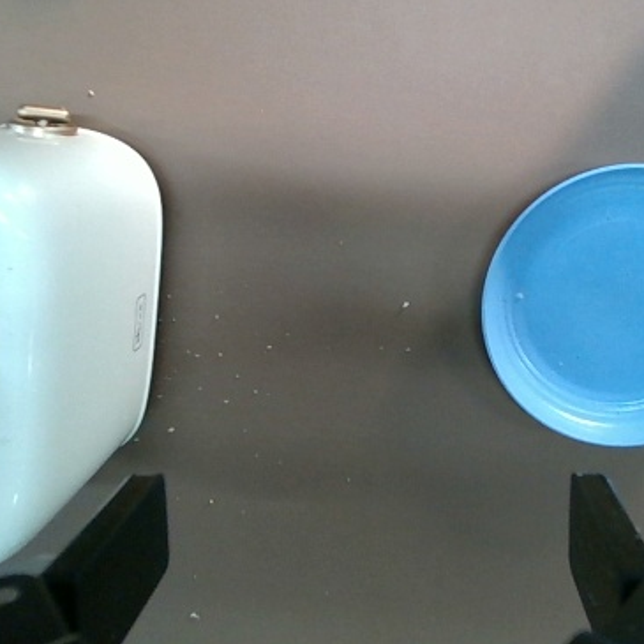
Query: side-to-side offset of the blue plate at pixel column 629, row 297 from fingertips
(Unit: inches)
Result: right by 6.3 inches
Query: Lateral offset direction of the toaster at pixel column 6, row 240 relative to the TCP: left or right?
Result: left
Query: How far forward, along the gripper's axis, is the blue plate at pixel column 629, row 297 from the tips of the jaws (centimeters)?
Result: 31.5 centimeters
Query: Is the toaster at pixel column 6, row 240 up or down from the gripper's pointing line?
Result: up
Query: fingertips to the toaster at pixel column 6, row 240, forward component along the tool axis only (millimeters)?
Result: 153 millimeters
